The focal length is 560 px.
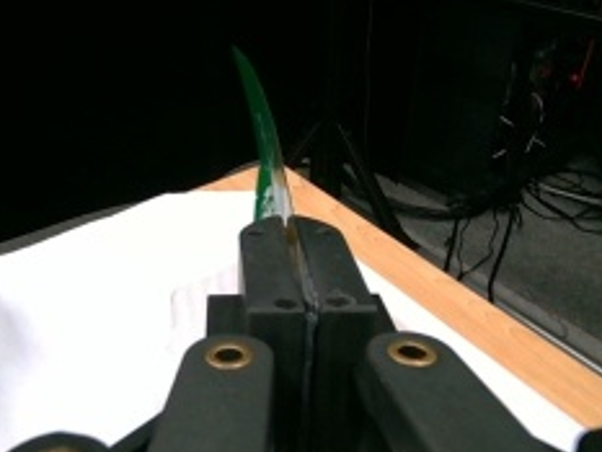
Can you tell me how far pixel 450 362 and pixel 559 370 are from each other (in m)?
0.514

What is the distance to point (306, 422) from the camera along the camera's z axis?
82 mm

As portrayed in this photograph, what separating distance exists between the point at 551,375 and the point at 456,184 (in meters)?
1.436

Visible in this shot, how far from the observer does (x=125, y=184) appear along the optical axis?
1583mm

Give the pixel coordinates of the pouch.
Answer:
(262,151)

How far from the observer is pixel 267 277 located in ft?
0.283

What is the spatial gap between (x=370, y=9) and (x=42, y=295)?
4.381ft

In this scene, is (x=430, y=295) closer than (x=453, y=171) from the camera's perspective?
Yes

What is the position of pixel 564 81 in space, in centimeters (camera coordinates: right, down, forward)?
(88.0, -48.9, 199.0)

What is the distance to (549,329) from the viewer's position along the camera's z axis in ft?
4.839

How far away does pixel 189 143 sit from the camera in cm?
163.6

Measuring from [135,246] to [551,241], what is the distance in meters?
1.485

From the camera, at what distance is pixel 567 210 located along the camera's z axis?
6.285 feet

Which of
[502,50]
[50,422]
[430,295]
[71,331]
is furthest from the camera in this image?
[502,50]

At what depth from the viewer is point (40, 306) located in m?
0.539

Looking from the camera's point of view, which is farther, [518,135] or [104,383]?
[518,135]

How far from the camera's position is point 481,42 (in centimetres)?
162.0

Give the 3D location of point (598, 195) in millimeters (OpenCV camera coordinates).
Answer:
(988, -105, 1996)
